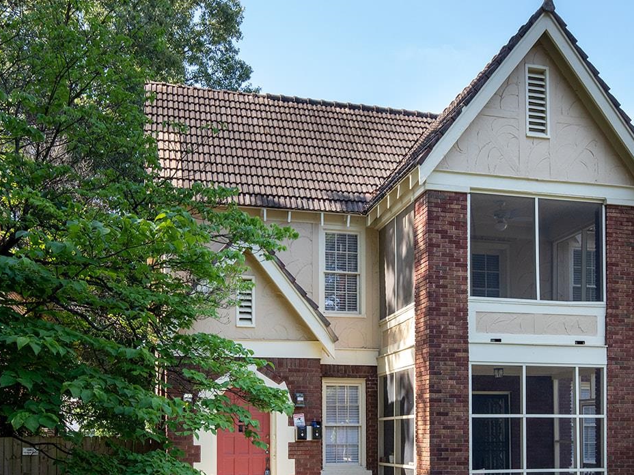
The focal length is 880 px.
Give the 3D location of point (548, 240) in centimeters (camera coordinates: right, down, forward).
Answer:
(472, 6, 1779)

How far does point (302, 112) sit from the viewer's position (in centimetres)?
2139

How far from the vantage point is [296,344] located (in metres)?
17.3

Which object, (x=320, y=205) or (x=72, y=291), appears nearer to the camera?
(x=72, y=291)

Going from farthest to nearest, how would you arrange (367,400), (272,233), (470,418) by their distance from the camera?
1. (367,400)
2. (470,418)
3. (272,233)

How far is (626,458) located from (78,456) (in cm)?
1134

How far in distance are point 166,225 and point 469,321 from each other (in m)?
9.15

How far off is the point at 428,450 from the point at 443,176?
5004 millimetres

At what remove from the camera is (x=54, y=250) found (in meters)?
7.87

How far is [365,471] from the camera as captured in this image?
18.2m

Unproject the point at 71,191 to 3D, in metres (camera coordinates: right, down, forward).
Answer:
(-3.10, -0.58, 11.09)

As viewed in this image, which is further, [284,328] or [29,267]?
[284,328]

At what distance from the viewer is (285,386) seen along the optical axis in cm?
1708

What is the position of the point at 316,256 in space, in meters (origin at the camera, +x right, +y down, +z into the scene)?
(0.00, 0.40, 18.70)

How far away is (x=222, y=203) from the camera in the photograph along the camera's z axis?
1573 cm

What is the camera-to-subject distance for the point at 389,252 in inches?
726

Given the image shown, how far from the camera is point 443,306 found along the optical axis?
1599 cm

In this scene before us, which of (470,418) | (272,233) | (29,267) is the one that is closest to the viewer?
(29,267)

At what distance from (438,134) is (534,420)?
24.1 ft

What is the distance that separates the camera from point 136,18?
21.5 metres

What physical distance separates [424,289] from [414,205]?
1.75 metres

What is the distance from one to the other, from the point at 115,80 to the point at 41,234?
7.89 ft
